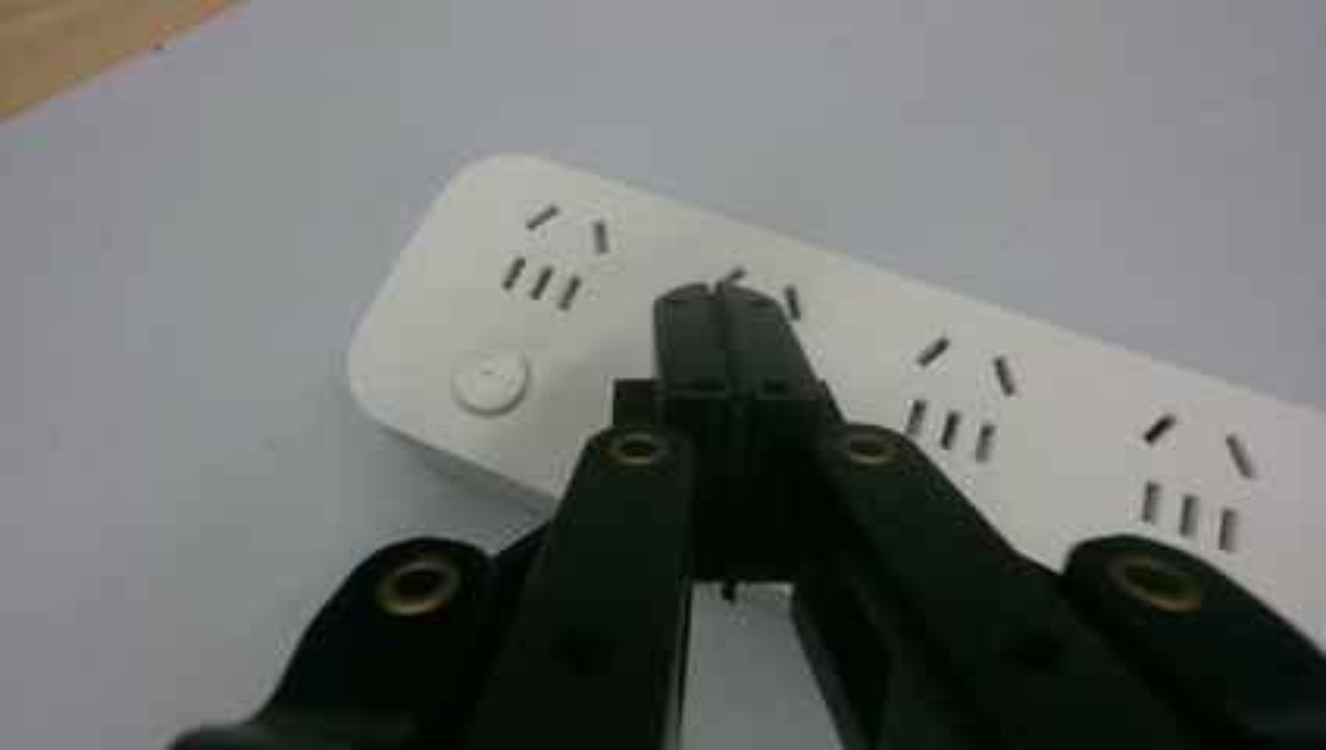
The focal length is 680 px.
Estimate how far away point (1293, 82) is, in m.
0.190
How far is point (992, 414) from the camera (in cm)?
12.6
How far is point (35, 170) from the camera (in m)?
0.197
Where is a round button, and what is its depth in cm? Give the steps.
Position in the image: (489, 376)
Endpoints: (451, 379), (526, 379)
Span in the image = 526 - 451 = 75 px
True span: about 1.5 cm
Depth = focal length * true span / span in the image = 680 * 1.5 / 75 = 13.6 cm
